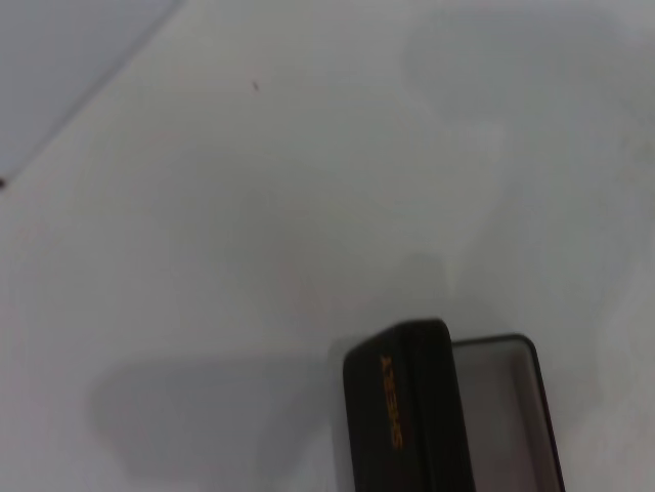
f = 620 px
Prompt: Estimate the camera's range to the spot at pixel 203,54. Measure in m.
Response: 0.345 metres

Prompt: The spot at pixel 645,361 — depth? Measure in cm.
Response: 26.6 centimetres

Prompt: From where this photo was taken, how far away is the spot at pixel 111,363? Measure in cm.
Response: 29.9 centimetres

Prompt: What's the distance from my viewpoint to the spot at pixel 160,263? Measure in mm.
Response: 311 millimetres

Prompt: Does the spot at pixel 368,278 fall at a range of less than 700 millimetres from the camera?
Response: Yes

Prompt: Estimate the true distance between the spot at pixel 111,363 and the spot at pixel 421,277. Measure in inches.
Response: 6.0 inches

